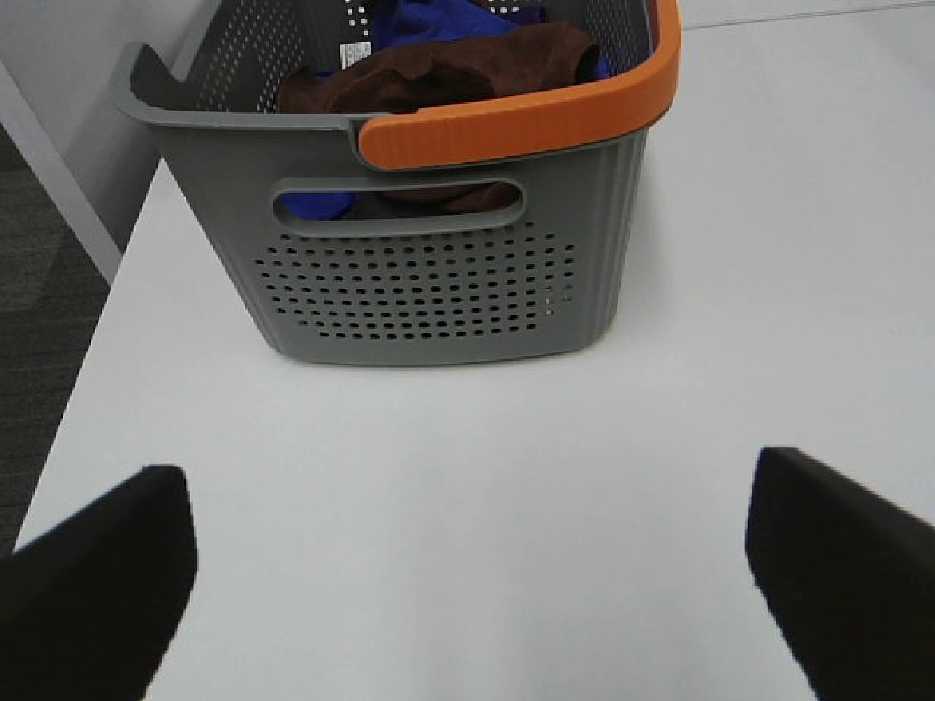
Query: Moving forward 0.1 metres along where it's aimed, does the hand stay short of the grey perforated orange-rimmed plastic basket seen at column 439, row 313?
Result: yes
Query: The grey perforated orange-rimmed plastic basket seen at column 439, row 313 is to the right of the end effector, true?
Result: no
